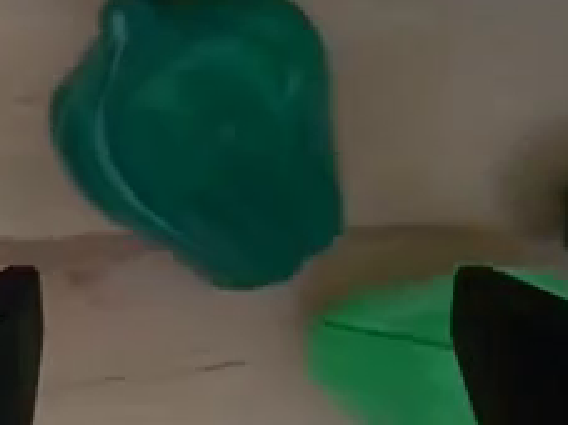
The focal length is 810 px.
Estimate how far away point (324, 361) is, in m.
0.162
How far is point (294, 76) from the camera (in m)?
0.129
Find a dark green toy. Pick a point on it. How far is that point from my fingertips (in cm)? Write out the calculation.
Where the fingertips would meet: at (253, 313), depth: about 11.0 cm
Dark green toy: at (203, 126), depth: about 12.8 cm
Forward = object depth - fingertip depth = 12.8 - 11.0 = 1.8 cm
Right of the fingertips: about -0.6 cm
Down from the fingertips: about -2.6 cm
Distance = sqrt(forward^2 + right^2 + down^2) = sqrt(1.8^2 + (-0.6)^2 + (-2.6)^2) = 3.2 cm
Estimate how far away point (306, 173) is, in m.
0.136
